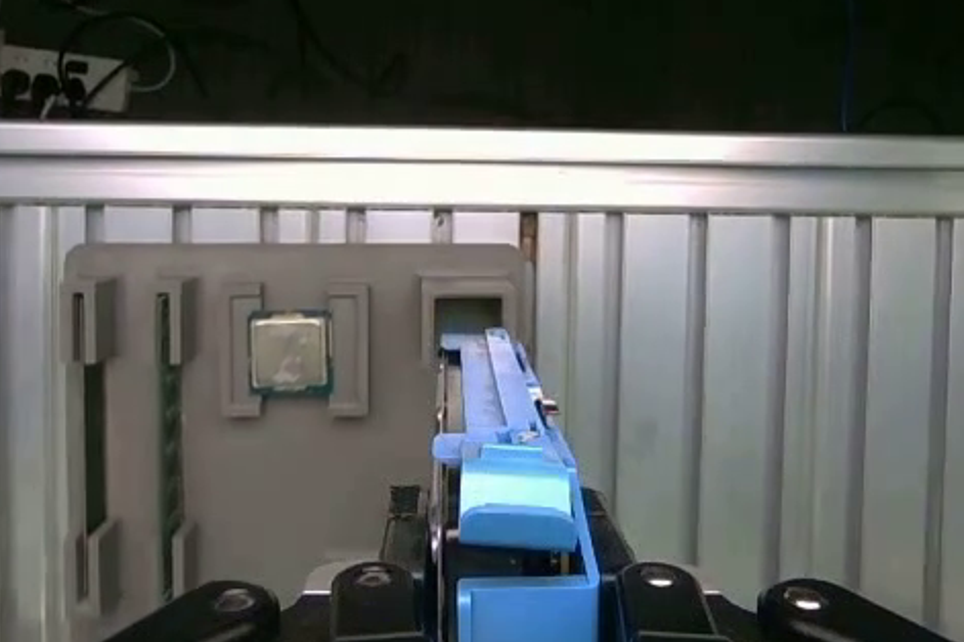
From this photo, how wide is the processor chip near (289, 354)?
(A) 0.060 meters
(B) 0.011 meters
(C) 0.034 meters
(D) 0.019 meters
(C) 0.034 meters
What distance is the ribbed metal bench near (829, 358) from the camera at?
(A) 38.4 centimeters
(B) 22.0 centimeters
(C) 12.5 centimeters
(A) 38.4 centimeters
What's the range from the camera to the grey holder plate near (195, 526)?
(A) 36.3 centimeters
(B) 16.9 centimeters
(A) 36.3 centimeters
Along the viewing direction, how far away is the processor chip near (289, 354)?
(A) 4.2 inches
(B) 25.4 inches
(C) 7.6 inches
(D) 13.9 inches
(D) 13.9 inches
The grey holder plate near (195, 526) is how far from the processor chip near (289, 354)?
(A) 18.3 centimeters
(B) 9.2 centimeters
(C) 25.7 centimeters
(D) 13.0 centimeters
(B) 9.2 centimeters
